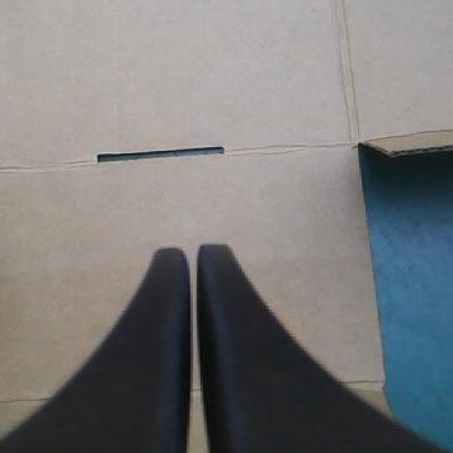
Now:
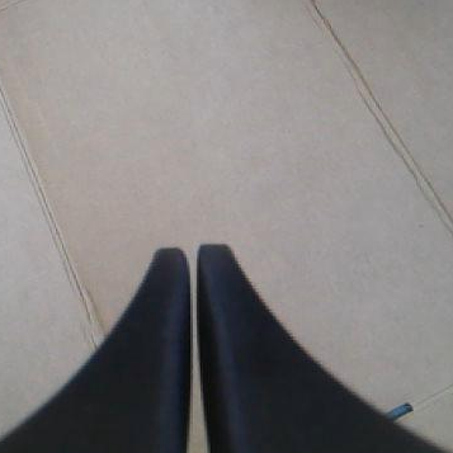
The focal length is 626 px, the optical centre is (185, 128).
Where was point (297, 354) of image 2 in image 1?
on the gripper
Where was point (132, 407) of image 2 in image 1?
on the gripper
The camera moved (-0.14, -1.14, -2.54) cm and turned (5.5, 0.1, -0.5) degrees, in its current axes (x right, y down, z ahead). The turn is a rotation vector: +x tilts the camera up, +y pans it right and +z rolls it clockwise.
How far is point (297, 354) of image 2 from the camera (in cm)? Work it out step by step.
Same point in image 1: it moves with the camera, so can't triangulate
Depth ≈ 8.0 cm
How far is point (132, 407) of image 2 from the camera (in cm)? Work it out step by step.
Same point in image 1: it moves with the camera, so can't triangulate
Depth ≈ 6.8 cm
